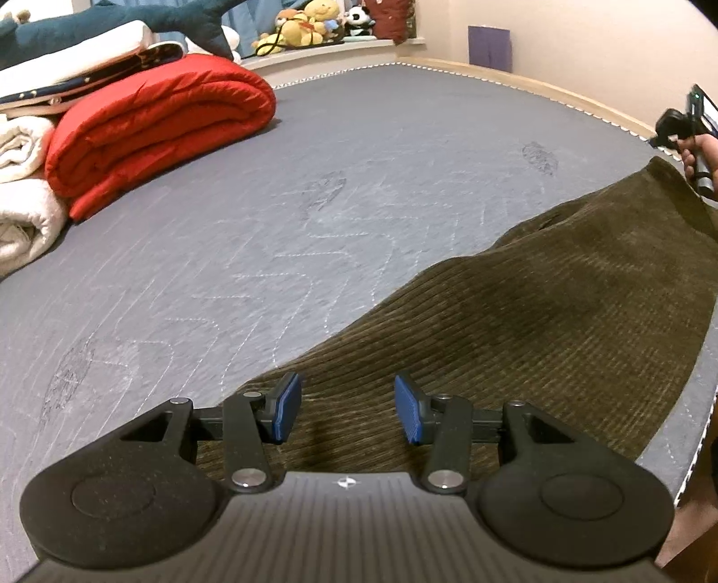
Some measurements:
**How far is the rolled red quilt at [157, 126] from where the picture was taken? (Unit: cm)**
approx. 56 cm

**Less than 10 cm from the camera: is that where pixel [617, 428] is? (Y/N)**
N

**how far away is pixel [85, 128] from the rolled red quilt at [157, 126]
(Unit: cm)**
approx. 17 cm

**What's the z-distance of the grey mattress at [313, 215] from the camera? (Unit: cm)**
approx. 42 cm

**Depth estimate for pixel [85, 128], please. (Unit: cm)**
approx. 45 cm

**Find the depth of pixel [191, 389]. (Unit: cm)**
approx. 26 cm

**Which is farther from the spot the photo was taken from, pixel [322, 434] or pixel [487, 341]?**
pixel [487, 341]

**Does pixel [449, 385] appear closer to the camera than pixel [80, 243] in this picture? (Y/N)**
Y

